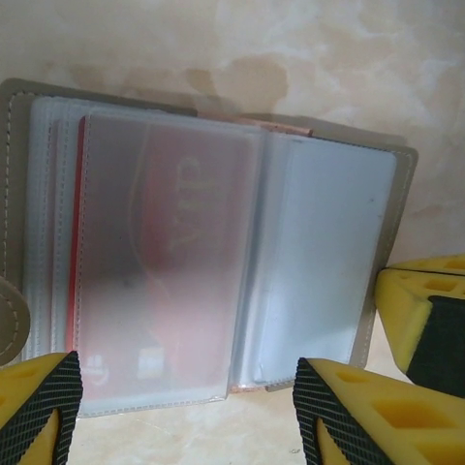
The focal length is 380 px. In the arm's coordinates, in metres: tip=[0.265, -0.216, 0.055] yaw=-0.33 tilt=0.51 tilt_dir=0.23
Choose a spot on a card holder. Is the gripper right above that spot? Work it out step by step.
Card holder: pixel (186, 249)
Spot straight below the gripper: (144, 323)
Gap right in the picture ≈ 0.014 m
Gap up in the picture ≈ 0.023 m
Picture right, in the arm's axes = (cos(yaw), sin(yaw)) = (cos(-0.33), sin(-0.33)) = (0.946, -0.324)
Picture up, in the arm's axes = (-sin(yaw), cos(yaw)) = (0.324, 0.946)
Move = gap right * picture right + gap up * picture up = 0.014 * (0.946, -0.324) + 0.023 * (0.324, 0.946) = (0.021, 0.017) m
New position = tip + move = (0.265, -0.216) + (0.021, 0.017) = (0.286, -0.199) m
Length of the move = sqrt(0.021^2 + 0.017^2) = 0.027 m
Lined up (within 0.02 m)? 0.027 >= 0.02, so no
